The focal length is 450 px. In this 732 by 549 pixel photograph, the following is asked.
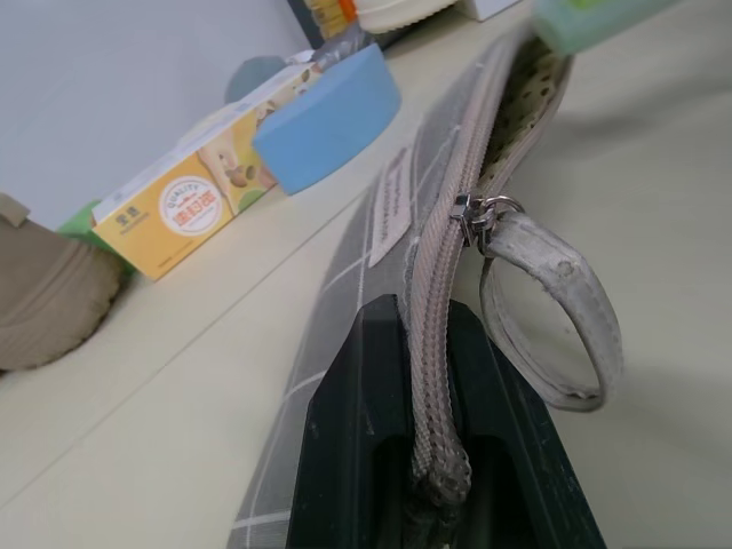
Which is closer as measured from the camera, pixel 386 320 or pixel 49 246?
pixel 386 320

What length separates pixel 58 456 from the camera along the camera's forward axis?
23.9 cm

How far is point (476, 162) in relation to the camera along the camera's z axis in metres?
0.09

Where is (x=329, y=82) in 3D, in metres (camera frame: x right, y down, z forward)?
(-0.026, -0.148, 0.345)

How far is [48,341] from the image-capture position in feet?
1.07

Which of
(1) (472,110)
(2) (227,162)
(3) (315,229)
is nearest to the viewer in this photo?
(1) (472,110)

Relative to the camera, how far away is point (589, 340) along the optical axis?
7.4cm

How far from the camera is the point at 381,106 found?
35.5cm

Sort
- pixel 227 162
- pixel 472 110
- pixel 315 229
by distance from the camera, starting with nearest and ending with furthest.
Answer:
pixel 472 110 < pixel 315 229 < pixel 227 162

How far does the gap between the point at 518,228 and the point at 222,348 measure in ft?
0.64

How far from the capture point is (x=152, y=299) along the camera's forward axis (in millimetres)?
338

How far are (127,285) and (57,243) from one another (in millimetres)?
69

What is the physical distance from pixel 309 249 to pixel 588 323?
0.692 feet

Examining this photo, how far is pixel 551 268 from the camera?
0.229 ft

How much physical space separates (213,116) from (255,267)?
184 millimetres

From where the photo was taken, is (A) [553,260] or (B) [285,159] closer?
(A) [553,260]

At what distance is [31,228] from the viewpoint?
1.046 ft

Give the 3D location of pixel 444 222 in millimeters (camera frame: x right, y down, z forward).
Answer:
(14, -9, 78)

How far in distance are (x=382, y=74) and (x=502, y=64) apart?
282mm

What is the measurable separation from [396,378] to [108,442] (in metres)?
0.22

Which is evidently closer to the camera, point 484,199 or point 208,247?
point 484,199

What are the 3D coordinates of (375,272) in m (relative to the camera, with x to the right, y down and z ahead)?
(0.003, -0.001, 0.126)

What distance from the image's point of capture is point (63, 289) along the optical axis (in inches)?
12.72
